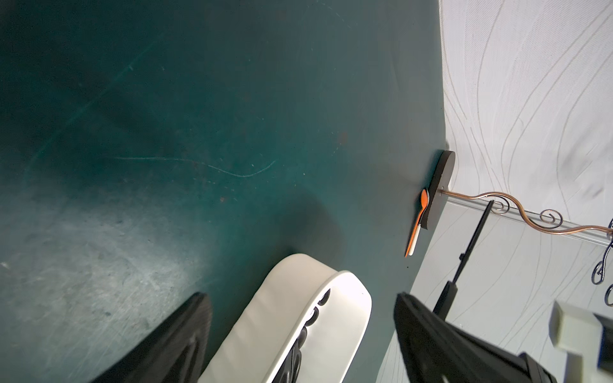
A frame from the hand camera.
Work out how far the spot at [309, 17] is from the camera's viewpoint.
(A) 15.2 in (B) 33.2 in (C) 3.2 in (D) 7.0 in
D
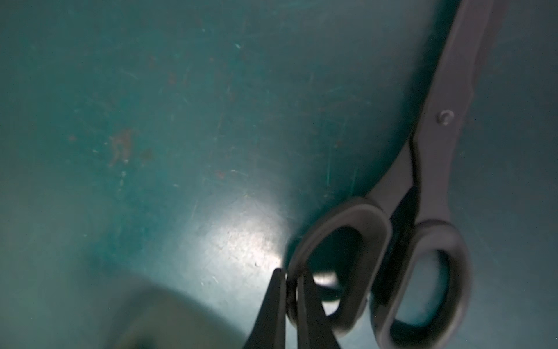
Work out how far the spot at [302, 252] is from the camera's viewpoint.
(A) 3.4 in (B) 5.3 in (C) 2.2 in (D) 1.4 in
A
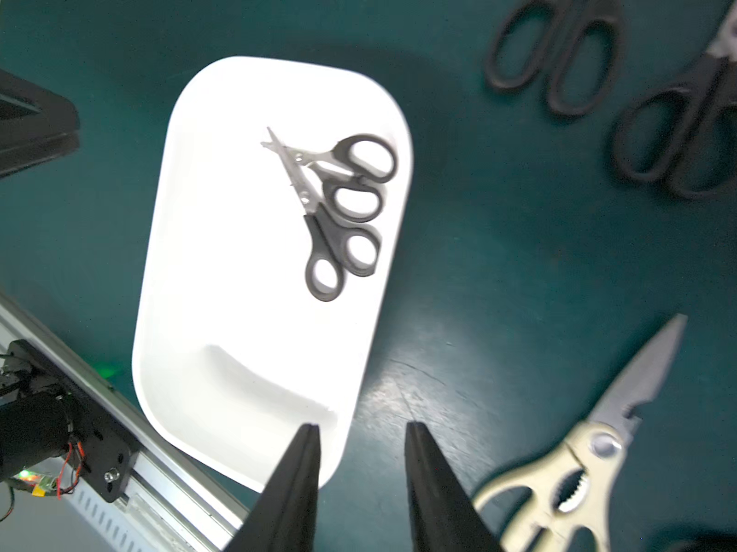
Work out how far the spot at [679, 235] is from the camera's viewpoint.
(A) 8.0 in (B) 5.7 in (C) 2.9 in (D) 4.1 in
A
